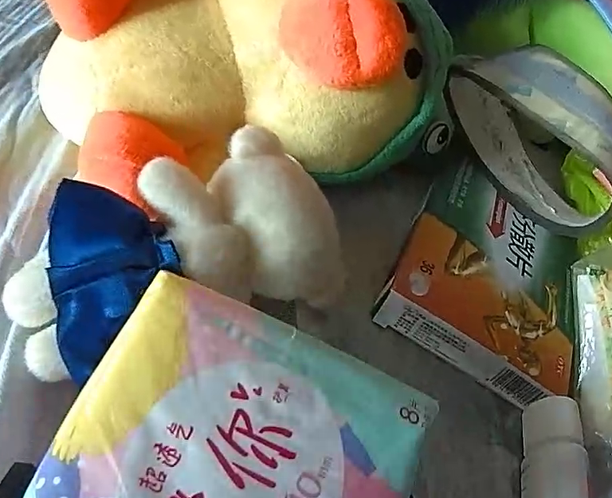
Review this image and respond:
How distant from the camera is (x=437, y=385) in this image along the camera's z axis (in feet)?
0.592

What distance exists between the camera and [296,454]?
8.6 centimetres

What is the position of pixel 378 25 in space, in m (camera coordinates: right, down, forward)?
(0.029, -0.080, 0.163)

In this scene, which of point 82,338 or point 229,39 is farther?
point 229,39

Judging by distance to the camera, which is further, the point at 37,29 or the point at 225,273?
the point at 37,29

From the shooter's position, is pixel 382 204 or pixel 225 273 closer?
pixel 225 273

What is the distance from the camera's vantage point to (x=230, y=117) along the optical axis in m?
0.187

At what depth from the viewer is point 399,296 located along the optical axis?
180 mm

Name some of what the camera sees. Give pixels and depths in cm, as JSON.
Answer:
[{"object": "small white plastic bottle", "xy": [554, 471], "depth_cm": 14.6}, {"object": "green frog hood", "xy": [432, 52], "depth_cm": 19.3}, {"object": "shiny blue dress", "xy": [167, 248], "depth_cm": 14.1}]

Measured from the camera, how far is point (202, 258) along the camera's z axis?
145 millimetres

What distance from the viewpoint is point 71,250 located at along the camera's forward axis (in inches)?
5.11

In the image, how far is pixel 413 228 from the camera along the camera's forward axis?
21.0 cm

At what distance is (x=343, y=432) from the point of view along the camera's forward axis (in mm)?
92

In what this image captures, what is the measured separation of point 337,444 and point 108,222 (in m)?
0.091

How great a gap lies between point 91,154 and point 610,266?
0.219 m

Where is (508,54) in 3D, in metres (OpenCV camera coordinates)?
(0.109, -0.103, 0.228)

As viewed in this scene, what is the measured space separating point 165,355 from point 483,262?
0.153 metres

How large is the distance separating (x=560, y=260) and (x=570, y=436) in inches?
3.82
